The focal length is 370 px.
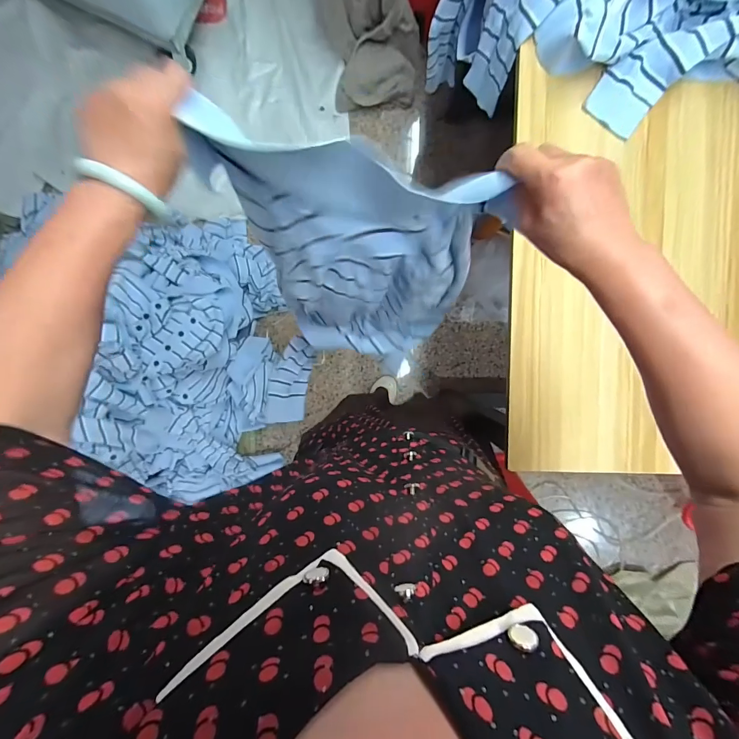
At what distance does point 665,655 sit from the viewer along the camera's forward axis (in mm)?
173

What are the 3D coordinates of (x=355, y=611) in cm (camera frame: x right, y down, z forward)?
(-0.6, 10.6, 16.2)

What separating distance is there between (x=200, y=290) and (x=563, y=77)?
958mm

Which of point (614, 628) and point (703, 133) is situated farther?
point (703, 133)

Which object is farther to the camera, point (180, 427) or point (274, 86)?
point (274, 86)

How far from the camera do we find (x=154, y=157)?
0.912ft

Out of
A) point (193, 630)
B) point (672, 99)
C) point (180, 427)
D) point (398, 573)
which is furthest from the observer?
point (180, 427)

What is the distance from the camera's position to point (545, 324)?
58.0cm

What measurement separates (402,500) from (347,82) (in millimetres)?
1408

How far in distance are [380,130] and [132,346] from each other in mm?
1070

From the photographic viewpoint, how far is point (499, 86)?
24.98 inches

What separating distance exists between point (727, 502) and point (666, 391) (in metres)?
0.08

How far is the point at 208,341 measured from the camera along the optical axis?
1.00 meters

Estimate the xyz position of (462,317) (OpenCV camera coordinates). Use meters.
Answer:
(0.323, -0.180, 1.290)

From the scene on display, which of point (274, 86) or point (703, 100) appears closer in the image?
point (703, 100)

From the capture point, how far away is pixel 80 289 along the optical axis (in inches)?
10.27

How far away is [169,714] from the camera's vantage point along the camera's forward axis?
0.13 meters

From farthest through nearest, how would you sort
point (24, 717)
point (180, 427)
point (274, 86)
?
point (274, 86) → point (180, 427) → point (24, 717)

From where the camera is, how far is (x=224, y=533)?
248 mm

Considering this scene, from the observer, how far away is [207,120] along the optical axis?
0.982 ft

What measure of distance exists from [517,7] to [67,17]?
5.331 feet

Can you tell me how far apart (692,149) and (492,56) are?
35.4 centimetres

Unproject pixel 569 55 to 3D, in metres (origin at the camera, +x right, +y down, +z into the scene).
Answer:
(0.286, -0.450, 0.530)
